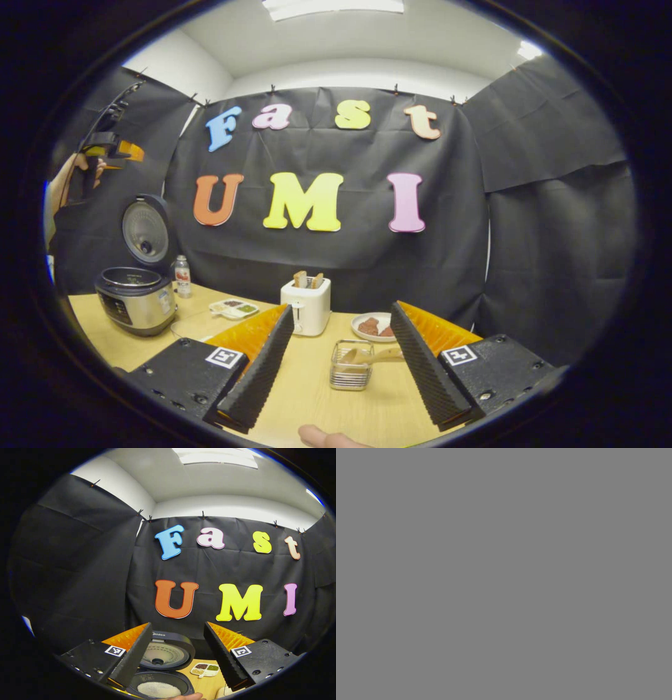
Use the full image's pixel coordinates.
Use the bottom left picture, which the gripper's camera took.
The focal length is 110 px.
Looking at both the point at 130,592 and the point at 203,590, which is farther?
the point at 130,592

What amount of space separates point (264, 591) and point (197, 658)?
0.717m

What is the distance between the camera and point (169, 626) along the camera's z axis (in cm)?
71.1

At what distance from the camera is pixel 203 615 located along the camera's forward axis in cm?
66.5

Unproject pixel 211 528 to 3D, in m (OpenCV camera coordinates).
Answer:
(0.370, -0.460, 0.852)

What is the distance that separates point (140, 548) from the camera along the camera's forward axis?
3.278ft

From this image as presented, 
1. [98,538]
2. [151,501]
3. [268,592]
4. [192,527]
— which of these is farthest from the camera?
[151,501]

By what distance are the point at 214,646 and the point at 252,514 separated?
1.316m

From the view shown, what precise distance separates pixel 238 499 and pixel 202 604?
1.476 metres

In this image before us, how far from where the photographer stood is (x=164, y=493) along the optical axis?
1.636 meters

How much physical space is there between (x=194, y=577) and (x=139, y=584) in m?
0.448

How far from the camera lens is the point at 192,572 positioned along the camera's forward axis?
0.798 metres

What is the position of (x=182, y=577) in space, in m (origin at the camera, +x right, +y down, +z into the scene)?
(0.106, 0.028, 0.812)

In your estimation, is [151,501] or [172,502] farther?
[151,501]

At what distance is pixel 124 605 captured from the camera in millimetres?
848

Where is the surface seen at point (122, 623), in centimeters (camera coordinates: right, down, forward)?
(-39.3, 46.2, 79.8)

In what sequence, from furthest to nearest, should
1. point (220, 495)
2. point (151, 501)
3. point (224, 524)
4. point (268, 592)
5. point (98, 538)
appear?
point (151, 501) → point (220, 495) → point (224, 524) → point (98, 538) → point (268, 592)

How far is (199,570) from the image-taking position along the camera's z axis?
784 mm

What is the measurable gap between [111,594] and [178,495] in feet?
6.959

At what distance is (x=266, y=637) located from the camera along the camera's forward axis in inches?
16.23

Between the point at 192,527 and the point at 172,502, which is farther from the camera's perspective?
the point at 172,502

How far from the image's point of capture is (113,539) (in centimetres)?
79.4

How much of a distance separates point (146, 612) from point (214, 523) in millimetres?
1045
